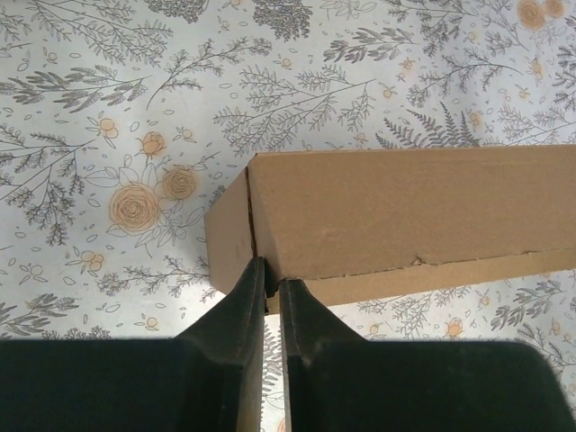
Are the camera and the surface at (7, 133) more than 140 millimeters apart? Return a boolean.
True
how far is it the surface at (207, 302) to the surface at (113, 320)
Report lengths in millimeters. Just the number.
73
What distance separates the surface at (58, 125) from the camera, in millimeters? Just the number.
300
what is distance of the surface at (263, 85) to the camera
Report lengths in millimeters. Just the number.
354
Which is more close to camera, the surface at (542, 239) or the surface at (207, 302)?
surface at (542, 239)
